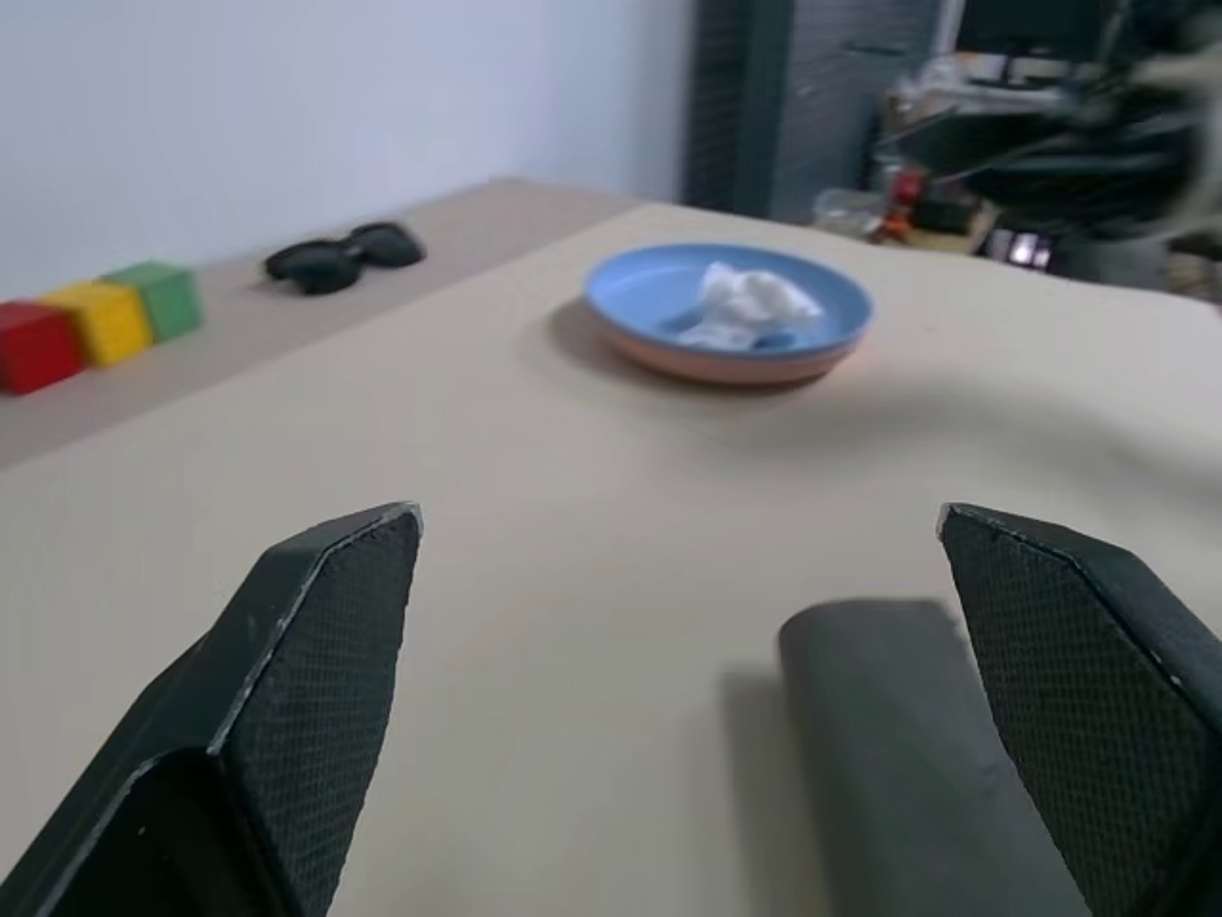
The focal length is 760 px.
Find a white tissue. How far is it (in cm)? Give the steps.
Pixel: (749, 306)
Endpoints: (702, 303), (807, 322)
Apparent size = √((807 − 702)² + (322 − 303)²) = 107 px
True size ≈ 7.2 cm
Distance = focal length × true size / apparent size = 760 × 7.2 / 107 = 51.1 cm
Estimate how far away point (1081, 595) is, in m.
0.072
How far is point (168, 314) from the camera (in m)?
0.481
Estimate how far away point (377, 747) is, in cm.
8.5
